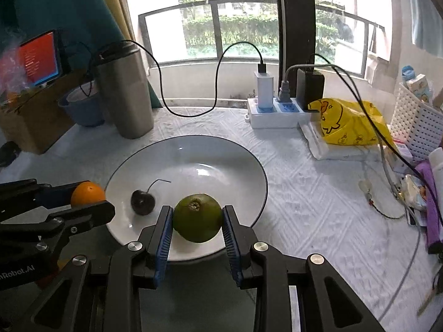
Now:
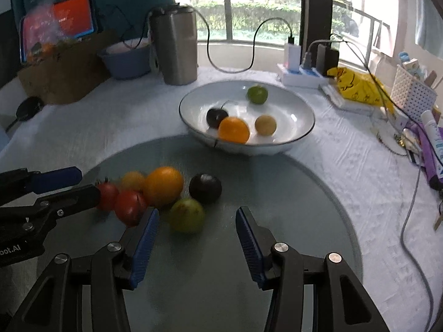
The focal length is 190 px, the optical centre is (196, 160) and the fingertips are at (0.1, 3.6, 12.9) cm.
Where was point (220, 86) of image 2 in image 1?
[157, 151]
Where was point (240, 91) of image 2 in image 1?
[179, 156]
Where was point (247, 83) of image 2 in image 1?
[195, 140]
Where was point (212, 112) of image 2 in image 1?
[136, 196]
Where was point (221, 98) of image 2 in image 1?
[155, 170]
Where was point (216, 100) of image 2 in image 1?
[148, 175]
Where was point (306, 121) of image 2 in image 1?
[257, 195]
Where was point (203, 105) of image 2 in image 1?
[133, 182]
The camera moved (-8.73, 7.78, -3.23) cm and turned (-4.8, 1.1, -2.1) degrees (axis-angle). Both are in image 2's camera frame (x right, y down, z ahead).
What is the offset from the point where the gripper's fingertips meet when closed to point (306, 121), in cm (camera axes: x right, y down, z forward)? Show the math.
Same point in image 1: (257, 195)
Lens distortion: too large to triangulate
Depth ≈ 20.6 cm
Right of the camera ≈ 13.8 cm
Down from the camera ≈ -4.9 cm
Offset = (right, down, depth) - fingertips = (13.8, -4.9, 20.6) - (0.1, 3.6, 12.9) = (13.7, -8.5, 7.7) cm
Would the fingertips close on that exact spot? no
